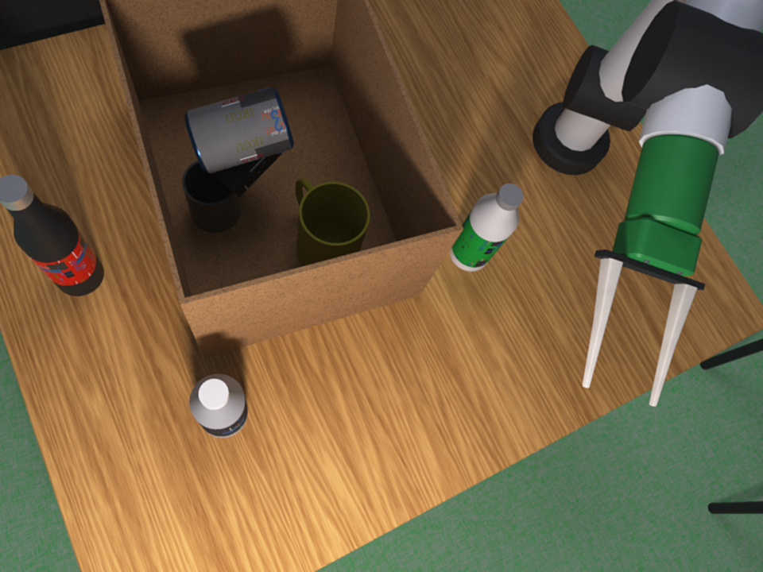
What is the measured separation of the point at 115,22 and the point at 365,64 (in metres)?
0.31

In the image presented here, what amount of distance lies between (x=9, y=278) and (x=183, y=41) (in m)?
0.38

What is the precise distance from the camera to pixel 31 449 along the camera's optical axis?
4.700 ft

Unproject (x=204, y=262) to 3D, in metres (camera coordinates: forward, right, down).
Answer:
(0.849, -0.236, -0.031)

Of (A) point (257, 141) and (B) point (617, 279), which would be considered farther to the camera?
(A) point (257, 141)

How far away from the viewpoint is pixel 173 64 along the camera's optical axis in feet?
2.86

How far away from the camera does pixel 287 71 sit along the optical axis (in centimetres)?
96.6

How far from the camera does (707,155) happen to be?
0.52 meters

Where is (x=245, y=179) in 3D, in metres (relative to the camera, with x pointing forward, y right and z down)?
(0.778, -0.166, -0.130)

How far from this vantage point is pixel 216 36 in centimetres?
85.0

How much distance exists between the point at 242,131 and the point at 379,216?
0.863 ft

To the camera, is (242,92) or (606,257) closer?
(606,257)

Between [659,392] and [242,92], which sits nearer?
[659,392]

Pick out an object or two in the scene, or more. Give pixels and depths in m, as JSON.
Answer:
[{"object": "bottle", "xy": [487, 228], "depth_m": 0.791}]

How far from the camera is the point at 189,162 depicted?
0.90 meters

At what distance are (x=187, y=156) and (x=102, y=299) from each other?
0.765ft

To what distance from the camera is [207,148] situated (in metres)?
0.71

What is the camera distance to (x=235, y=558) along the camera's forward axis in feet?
2.42
